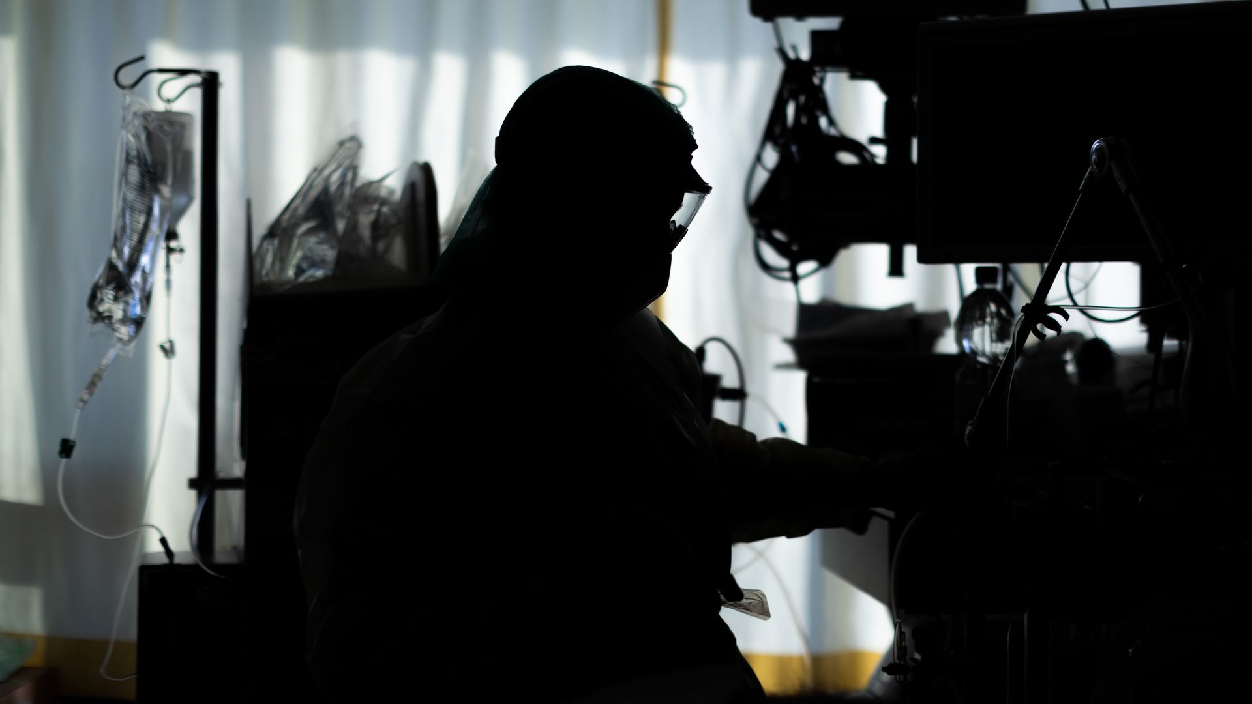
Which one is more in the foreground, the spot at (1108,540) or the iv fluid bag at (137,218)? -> the spot at (1108,540)
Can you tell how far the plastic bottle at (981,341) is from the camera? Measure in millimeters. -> 1477 millimeters
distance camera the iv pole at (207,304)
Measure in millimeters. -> 1544 millimeters
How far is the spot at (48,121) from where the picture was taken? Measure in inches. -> 77.7 inches
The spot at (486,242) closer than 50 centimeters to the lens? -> no
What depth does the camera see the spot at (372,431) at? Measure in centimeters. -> 89.6 centimeters
